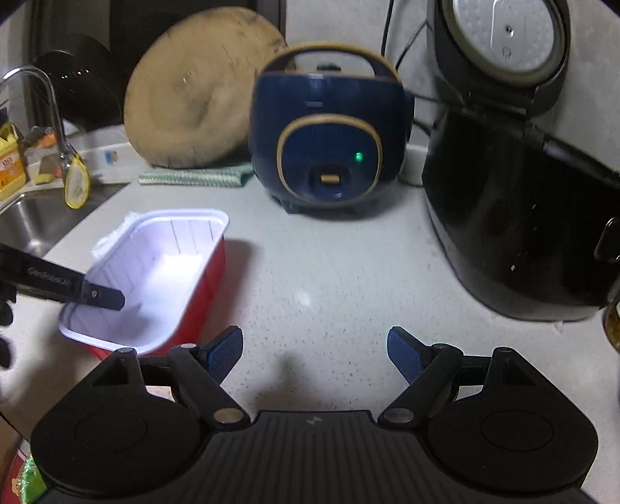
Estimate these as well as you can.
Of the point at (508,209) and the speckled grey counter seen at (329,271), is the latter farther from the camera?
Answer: Yes
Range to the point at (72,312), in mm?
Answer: 162 mm
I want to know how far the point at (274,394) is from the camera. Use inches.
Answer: 7.4 in
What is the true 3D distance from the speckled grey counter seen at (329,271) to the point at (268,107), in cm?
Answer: 20.3 cm
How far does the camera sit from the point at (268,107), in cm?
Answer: 30.1 cm
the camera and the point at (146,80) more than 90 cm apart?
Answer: No
